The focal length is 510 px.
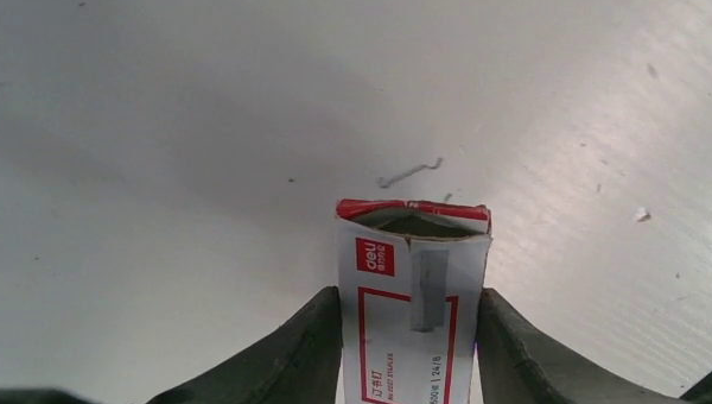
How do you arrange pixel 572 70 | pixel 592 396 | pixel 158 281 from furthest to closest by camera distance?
1. pixel 158 281
2. pixel 572 70
3. pixel 592 396

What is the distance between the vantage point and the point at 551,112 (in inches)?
5.79

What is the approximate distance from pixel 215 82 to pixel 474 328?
10.2 cm

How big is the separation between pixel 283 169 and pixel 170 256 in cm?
5.4

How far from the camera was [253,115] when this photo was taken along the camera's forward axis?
0.160 meters

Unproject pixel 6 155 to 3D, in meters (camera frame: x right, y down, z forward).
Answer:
(-0.110, -0.014, 0.176)

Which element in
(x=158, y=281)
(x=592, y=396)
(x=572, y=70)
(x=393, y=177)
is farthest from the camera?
(x=158, y=281)

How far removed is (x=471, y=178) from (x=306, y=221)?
0.056m

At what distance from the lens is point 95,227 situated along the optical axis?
0.184m

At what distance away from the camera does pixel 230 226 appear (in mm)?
177

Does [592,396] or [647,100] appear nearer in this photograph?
[592,396]

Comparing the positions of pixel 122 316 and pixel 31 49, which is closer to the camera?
pixel 31 49

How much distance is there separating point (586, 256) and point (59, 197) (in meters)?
0.177

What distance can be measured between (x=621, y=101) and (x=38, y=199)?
18.8 centimetres

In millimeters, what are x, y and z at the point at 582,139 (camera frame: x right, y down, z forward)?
(68, -19, 149)

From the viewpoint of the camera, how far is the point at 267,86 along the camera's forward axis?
15.6 centimetres

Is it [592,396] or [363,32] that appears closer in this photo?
[592,396]

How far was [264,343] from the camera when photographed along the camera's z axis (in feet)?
0.334

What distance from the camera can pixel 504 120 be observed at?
0.492 ft

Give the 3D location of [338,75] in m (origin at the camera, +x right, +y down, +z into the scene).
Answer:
(-0.004, -0.036, 0.151)

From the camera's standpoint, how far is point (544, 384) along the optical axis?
7.4 centimetres

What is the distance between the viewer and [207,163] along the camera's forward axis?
0.552ft

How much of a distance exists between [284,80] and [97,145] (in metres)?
0.064
